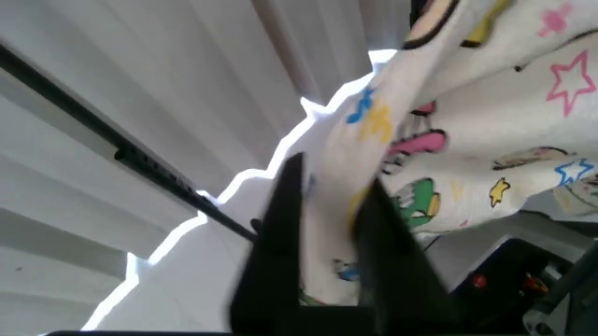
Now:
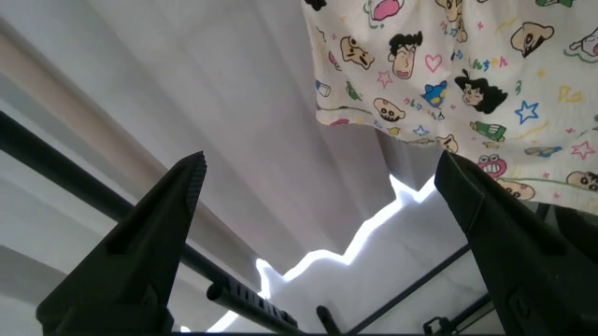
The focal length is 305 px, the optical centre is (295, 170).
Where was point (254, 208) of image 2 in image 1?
[175, 133]
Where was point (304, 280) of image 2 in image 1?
[238, 199]
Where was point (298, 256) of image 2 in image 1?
[228, 177]
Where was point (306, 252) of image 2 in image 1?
[235, 173]
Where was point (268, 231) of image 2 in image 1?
[194, 155]
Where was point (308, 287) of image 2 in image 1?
[241, 203]
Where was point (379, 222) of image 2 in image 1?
[297, 138]
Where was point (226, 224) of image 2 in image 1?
[149, 150]
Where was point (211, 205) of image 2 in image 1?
[130, 131]
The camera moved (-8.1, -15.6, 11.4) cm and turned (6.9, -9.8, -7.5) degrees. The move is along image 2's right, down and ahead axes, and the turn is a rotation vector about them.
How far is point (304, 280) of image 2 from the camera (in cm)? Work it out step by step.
Match in image 1: (238, 199)
Lens distortion: small
Corrected for the turn = (238, 199) rotated by (-6.9, 9.8, 7.5) degrees = (285, 231)
Shift in y = 231 - 280 = -49 px
Pixels from centre = 231 - 170 = 61 px
Depth = (focal length × move down - pixels from centre × move ahead) / shift = (305 × (-15.6) - 61 × 11.4) / (-49) = (-4758 - 695.4) / (-49) = -5453.4 / (-49) = 111.3 cm
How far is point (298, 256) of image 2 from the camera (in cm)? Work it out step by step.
Match in image 1: (228, 177)
Lens distortion: small
Corrected for the turn = (228, 177) rotated by (-6.9, 9.8, 7.5) degrees = (278, 208)
Shift in y = 208 - 256 = -48 px
Pixels from centre = 208 - 170 = 38 px
Depth = (focal length × move down - pixels from centre × move ahead) / shift = (305 × (-15.6) - 38 × 11.4) / (-48) = (-4758 - 433.2) / (-48) = -5191.2 / (-48) = 108.1 cm
